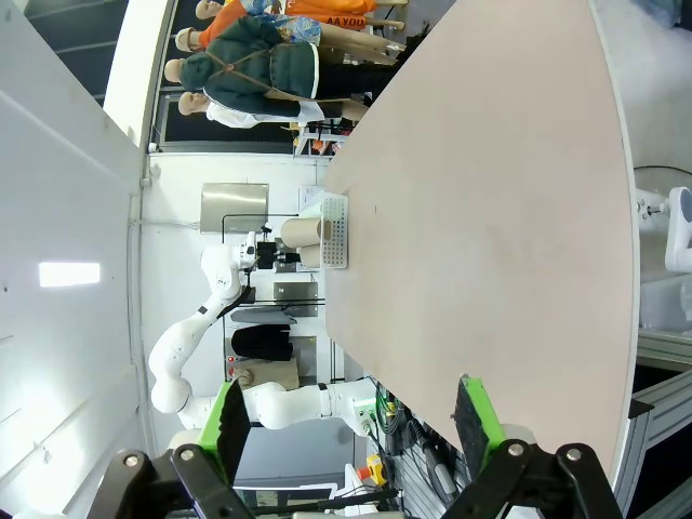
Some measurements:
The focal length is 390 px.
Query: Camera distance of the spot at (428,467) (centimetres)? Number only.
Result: 74.9
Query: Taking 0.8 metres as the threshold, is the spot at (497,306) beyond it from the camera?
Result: no
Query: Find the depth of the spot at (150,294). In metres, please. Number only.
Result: 3.854
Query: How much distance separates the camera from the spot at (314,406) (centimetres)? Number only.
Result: 112.7
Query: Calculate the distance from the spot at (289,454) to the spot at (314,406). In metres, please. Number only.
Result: 3.546
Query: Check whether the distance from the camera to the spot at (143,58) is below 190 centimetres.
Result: no
